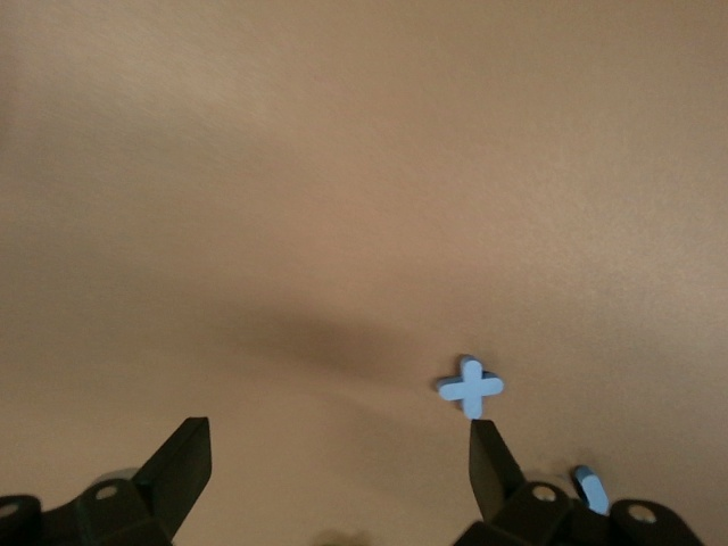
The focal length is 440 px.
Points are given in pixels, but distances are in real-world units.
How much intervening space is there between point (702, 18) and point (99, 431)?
33.3cm

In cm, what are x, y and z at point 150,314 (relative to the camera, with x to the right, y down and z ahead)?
(-10.4, 1.7, 20.9)

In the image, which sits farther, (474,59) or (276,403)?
(276,403)

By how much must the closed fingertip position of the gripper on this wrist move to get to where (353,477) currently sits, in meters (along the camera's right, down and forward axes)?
(0.003, 0.039, 0.060)

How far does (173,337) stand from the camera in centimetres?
21.2

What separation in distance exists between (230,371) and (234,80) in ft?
0.438

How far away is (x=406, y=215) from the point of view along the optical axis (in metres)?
0.198

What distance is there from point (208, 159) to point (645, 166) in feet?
0.633

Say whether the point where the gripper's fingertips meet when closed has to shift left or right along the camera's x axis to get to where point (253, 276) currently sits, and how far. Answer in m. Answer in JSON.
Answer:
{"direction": "left", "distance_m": 0.043}

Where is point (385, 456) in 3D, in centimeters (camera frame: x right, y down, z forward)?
(0.9, 9.0, 22.1)

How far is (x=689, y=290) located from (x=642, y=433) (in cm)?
7.4

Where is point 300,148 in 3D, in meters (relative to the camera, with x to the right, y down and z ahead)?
(-0.029, -0.057, 0.194)

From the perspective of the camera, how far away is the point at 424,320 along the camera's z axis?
0.208 metres

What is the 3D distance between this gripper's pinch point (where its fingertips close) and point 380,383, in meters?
0.054

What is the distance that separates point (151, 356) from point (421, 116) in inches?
6.67

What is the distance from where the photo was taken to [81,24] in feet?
0.611

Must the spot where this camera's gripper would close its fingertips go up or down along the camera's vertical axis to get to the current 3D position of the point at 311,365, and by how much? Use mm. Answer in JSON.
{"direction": "up", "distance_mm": 20}

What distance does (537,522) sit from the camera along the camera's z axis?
0.094 meters

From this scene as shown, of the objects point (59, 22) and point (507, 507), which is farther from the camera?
point (59, 22)

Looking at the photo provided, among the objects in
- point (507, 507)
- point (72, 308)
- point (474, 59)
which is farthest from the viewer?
point (72, 308)

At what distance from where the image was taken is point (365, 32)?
0.184 m

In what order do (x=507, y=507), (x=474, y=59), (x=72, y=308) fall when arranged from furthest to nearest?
(x=72, y=308) > (x=474, y=59) > (x=507, y=507)

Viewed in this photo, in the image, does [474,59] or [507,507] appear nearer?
[507,507]

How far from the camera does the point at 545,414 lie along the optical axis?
216 mm

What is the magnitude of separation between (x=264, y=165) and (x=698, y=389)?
0.760ft

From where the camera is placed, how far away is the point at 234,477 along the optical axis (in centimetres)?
22.5

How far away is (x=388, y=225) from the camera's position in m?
0.200
